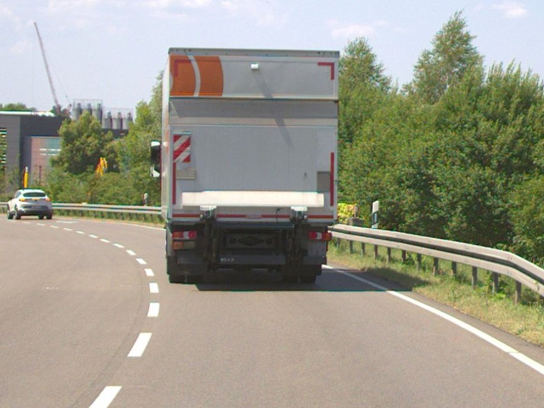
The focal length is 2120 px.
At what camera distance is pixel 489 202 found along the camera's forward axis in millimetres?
75190

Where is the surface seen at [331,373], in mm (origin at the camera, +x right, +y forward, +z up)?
(512, 18176, -1446)

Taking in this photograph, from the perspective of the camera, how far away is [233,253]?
31299mm

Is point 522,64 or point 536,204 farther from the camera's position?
point 522,64

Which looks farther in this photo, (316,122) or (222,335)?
(316,122)

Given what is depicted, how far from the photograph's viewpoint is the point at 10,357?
19.7 m

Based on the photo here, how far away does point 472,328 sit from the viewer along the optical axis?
2416cm

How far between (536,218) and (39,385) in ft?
173

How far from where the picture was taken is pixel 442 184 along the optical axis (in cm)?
7742

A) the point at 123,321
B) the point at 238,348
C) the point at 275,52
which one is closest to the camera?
the point at 238,348

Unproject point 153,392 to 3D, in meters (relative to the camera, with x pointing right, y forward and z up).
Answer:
(-0.91, 16.29, -1.44)

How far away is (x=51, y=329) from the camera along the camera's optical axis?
2340 centimetres

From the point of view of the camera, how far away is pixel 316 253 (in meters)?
31.5

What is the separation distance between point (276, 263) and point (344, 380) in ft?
44.3

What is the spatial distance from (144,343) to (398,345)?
102 inches

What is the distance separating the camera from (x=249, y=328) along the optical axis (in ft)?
78.2

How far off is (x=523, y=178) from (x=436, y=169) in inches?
146

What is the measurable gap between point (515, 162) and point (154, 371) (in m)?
57.7

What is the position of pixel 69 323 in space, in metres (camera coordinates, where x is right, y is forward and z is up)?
(-2.35, 24.79, -1.38)

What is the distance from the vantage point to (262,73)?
30954mm

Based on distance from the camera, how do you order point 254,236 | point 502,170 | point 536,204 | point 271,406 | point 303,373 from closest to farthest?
point 271,406 → point 303,373 → point 254,236 → point 536,204 → point 502,170

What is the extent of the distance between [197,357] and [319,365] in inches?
53.5

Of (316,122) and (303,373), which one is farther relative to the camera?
(316,122)
